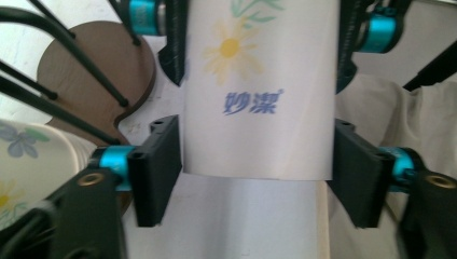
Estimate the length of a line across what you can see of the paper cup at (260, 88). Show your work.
Physical size ≈ 4.4 cm
Edge pixels: (184, 85), (334, 91)
Size in pixels = √((334 − 184)² + (91 − 85)²) = 150 px
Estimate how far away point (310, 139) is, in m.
0.06
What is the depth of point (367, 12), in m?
0.09
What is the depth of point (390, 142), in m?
0.36
